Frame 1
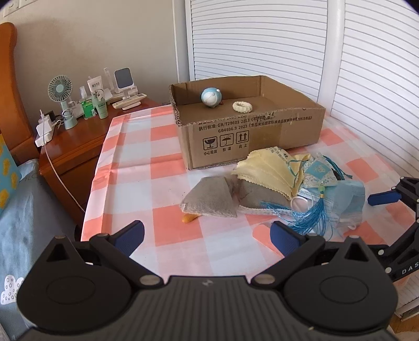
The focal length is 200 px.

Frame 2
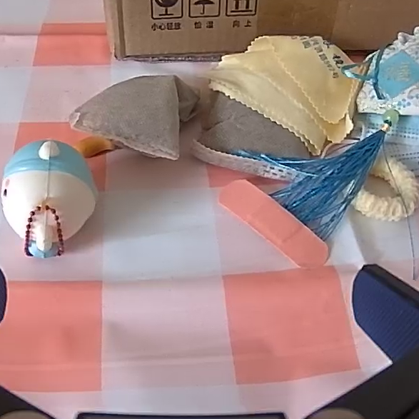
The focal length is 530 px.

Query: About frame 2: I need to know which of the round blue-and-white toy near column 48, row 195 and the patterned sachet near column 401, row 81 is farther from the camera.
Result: patterned sachet
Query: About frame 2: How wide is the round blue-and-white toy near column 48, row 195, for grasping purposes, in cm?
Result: 4.5
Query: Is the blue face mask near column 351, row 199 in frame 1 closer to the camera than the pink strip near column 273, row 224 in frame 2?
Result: Yes.
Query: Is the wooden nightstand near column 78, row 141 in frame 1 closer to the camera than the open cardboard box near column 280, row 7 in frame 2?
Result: No.
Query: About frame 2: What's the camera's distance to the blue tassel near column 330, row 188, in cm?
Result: 26.6
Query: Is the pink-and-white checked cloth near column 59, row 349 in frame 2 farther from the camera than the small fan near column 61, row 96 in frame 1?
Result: No.
